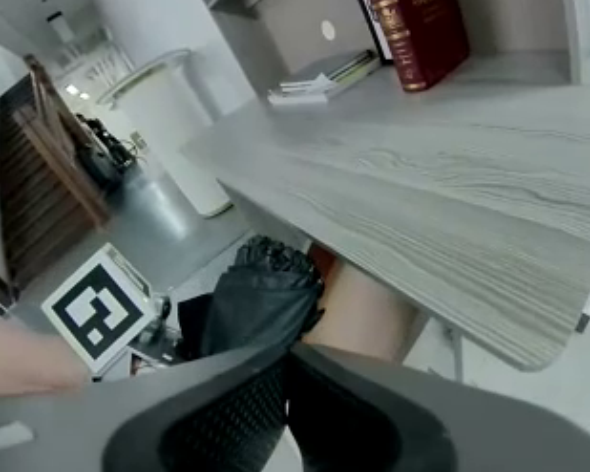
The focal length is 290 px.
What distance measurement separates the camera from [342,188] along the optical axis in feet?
0.963

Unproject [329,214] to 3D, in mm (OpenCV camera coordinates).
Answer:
(33, -20, 271)

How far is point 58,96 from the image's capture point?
9.856 feet

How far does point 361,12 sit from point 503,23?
314 millimetres

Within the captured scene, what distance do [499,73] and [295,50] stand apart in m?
0.669

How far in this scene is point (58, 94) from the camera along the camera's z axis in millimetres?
3007

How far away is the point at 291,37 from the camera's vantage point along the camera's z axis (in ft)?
2.498

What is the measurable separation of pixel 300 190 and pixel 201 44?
140.9cm

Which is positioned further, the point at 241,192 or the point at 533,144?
the point at 241,192

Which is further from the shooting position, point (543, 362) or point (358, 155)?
point (358, 155)

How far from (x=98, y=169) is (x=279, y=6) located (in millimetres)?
3578

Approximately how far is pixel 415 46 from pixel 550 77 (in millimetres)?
187

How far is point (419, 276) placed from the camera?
0.583 feet

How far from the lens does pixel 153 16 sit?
4.845 ft

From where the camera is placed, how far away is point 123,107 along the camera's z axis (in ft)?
3.604

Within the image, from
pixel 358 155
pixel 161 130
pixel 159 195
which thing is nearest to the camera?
pixel 358 155

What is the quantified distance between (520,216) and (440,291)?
8.0 cm

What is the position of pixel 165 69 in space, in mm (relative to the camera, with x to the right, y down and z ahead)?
(-579, -728, 1087)

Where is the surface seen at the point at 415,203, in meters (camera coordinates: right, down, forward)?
(0.100, -0.026, 0.227)

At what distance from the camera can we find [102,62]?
11.843 ft

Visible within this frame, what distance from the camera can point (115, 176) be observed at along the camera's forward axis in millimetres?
3576

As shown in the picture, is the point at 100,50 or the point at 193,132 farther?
the point at 100,50

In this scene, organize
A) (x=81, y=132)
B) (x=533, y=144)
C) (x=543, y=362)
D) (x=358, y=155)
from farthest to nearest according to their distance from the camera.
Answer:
(x=81, y=132) > (x=358, y=155) > (x=533, y=144) > (x=543, y=362)
